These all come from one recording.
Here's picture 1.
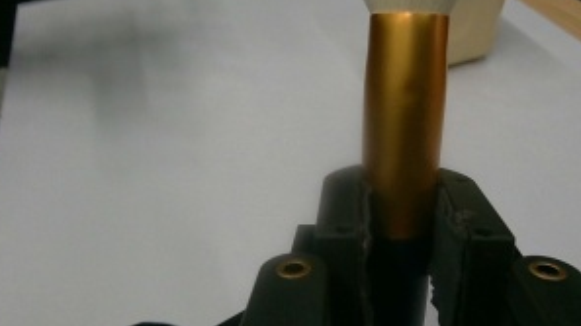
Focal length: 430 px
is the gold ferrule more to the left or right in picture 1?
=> right
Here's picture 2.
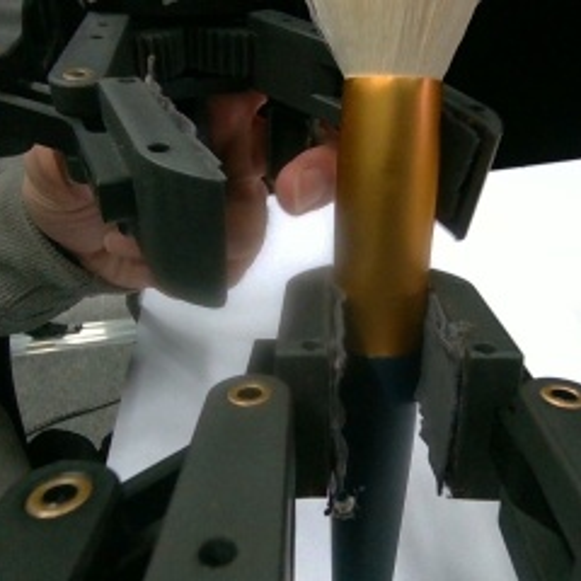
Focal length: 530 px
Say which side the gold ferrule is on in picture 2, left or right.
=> right
